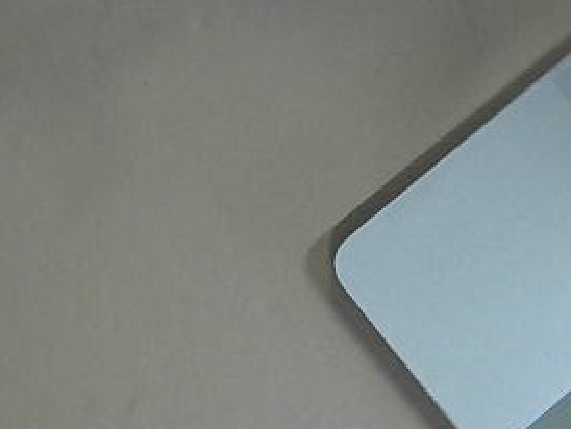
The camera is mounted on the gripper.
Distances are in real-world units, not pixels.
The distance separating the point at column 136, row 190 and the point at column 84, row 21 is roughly 54 mm.
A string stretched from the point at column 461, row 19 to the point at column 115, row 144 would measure 118 mm.
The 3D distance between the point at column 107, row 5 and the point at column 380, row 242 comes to 113 mm.
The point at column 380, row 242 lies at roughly 311 mm from the camera.
